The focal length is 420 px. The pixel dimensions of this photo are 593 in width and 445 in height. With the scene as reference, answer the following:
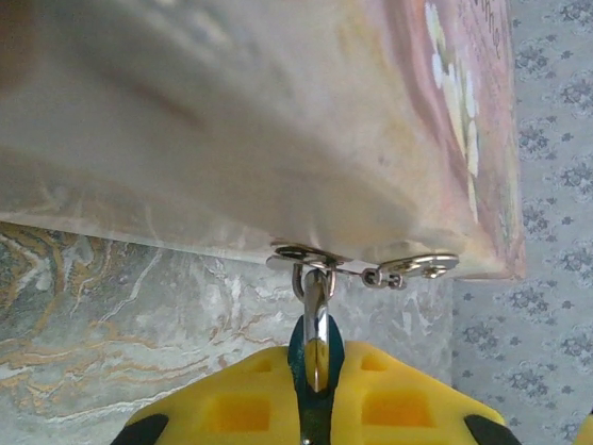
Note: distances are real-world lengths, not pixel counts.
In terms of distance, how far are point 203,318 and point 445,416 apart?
0.357 feet

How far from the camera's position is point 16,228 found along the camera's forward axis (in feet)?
0.325

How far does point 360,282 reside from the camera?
11.22 inches

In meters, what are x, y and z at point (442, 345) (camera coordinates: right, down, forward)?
(0.184, 0.155, 0.523)

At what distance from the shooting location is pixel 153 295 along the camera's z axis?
5.30 inches

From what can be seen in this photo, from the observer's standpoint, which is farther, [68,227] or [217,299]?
[217,299]

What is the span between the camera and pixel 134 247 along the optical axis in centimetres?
12.8

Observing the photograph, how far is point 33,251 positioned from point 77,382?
0.038 meters

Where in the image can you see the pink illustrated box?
(283, 96)

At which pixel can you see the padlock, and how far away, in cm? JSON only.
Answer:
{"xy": [315, 343], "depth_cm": 7.7}

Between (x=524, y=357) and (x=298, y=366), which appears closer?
(x=298, y=366)

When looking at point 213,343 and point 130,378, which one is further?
point 213,343

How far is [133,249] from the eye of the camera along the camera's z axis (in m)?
0.128

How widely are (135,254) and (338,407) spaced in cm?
8.6

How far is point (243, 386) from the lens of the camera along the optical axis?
0.073 meters

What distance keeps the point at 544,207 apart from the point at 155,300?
23.46 inches

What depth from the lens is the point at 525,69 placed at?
0.590 m

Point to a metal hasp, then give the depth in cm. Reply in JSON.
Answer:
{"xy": [305, 257], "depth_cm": 8.0}

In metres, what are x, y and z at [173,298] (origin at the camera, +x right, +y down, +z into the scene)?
(-0.041, 0.026, 0.142)

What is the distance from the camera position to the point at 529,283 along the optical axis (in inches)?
23.06
